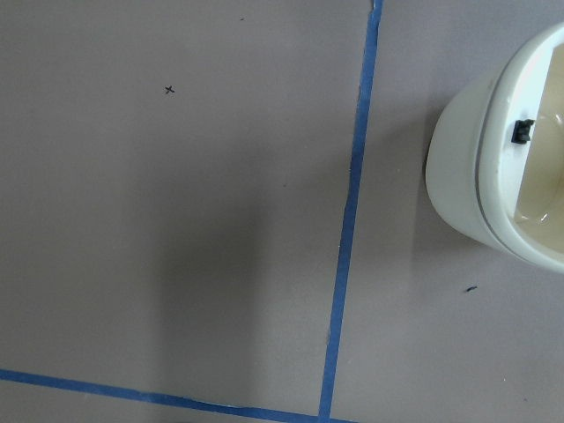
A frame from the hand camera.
Q1. Determine whether point x=168, y=381 is located at a distance greater than 6 inches from the camera.
A1. Yes

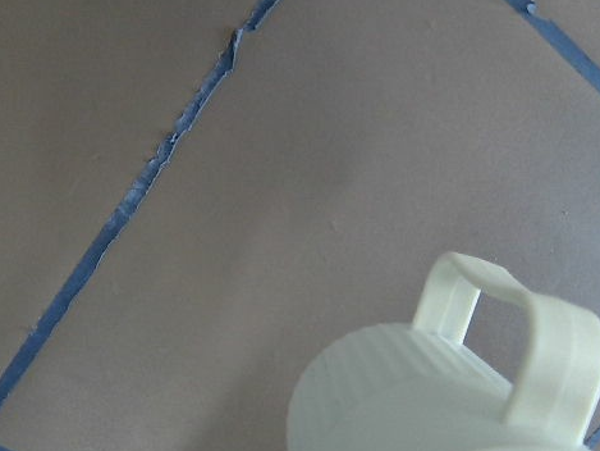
Q2. Determine whether point x=366, y=127 is located at a distance greater than 30 inches from the camera.
A2. No

